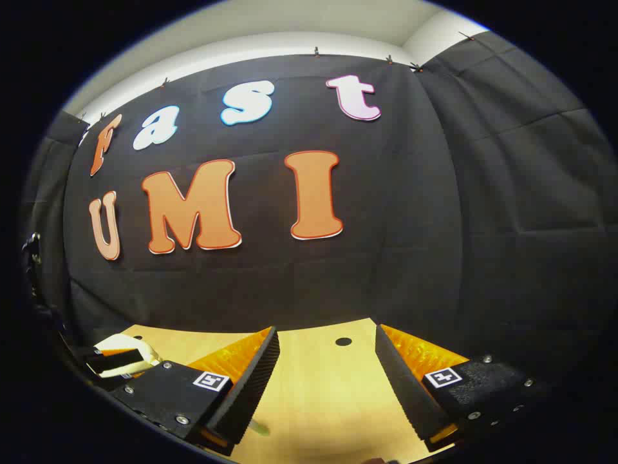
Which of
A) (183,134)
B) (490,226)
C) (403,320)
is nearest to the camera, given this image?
(490,226)

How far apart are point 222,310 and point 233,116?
73.8cm

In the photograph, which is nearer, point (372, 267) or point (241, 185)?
point (241, 185)

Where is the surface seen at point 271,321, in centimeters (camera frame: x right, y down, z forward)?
(-13.5, 35.0, 65.5)

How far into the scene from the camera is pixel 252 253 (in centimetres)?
61.0

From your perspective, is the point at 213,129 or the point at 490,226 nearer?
the point at 490,226

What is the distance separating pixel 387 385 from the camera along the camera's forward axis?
0.309 metres

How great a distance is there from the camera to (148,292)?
592 millimetres

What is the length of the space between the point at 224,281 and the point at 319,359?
0.397 meters

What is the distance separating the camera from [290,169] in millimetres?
586

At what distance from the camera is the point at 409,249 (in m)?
0.641

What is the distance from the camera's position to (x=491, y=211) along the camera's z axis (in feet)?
1.407

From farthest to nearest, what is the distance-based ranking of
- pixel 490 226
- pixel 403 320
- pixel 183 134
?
pixel 403 320 → pixel 183 134 → pixel 490 226

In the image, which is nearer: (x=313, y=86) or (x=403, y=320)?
(x=313, y=86)

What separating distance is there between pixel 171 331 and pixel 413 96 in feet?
4.719

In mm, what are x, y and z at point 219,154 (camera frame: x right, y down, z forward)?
(-278, -270, 555)

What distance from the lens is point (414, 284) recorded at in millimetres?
632

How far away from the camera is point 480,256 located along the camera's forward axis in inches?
18.50

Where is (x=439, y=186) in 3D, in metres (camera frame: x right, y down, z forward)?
(0.418, -0.171, 0.561)

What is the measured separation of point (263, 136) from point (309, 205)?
0.285 m

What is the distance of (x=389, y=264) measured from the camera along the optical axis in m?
0.666

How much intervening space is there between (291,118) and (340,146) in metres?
0.188

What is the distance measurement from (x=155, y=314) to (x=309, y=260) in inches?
27.28
